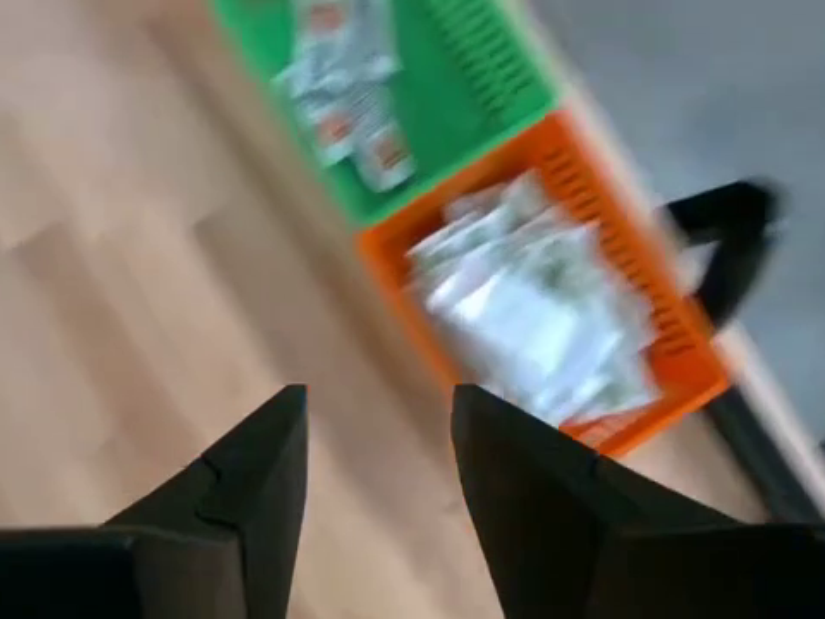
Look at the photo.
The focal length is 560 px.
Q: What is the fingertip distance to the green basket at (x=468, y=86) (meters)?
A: 0.243 meters
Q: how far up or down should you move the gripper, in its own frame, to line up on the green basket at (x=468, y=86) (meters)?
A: 0.063 meters up
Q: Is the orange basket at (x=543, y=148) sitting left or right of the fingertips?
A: right
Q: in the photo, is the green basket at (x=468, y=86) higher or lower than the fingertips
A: higher
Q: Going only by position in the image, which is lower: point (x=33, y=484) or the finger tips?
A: point (x=33, y=484)
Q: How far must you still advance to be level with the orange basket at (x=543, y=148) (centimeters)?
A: 18.3 centimeters
